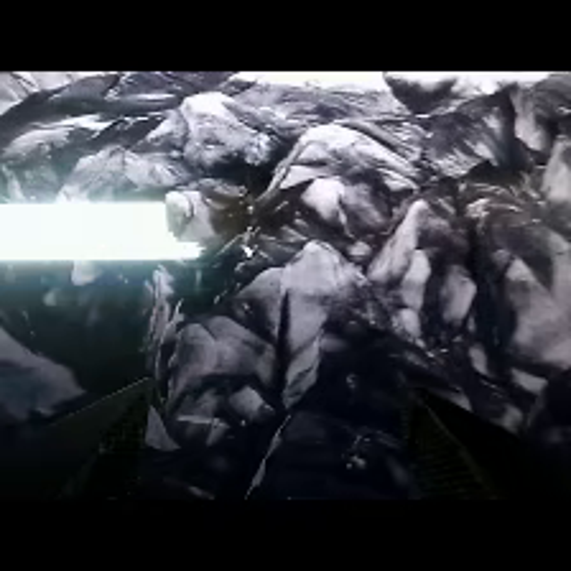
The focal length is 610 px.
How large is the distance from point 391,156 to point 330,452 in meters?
0.180

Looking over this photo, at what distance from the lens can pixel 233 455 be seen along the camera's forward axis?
374mm

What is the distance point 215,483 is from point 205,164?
19.3 cm

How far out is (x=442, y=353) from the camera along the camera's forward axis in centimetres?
36.3

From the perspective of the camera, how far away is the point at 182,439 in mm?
371

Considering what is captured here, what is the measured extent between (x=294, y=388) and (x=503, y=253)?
0.471 feet

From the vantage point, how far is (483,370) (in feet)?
1.203

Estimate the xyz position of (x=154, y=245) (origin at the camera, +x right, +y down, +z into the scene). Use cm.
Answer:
(-6.3, -2.8, 34.0)

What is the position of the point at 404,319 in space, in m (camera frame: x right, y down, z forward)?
(0.080, 0.014, 0.356)

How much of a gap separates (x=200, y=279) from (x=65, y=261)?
0.247 feet

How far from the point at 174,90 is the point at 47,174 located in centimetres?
8.2

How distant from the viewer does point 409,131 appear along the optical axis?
33.1cm

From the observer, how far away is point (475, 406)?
1.219 feet

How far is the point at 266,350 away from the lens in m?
0.358

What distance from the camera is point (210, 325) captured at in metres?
0.353

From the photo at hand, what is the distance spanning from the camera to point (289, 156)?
331 mm

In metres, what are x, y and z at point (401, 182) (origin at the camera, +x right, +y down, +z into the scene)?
(0.074, -0.062, 0.337)

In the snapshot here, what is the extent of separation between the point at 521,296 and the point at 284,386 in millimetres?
148
